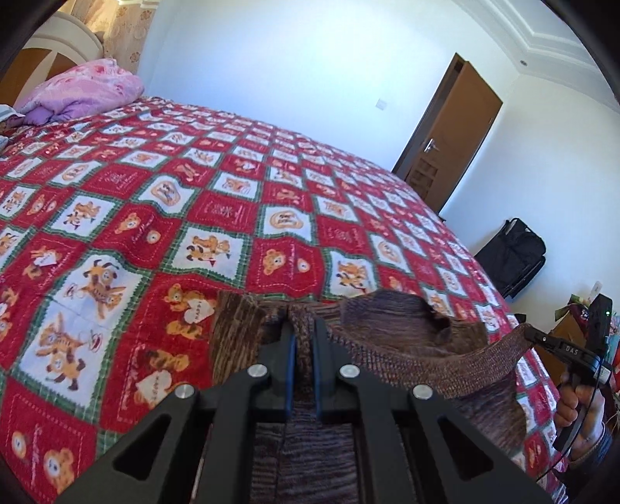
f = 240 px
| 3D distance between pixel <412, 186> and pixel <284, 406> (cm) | 241.2 |
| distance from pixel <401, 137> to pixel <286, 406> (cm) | 243.0 |
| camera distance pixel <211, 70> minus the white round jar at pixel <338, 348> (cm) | not in the image |
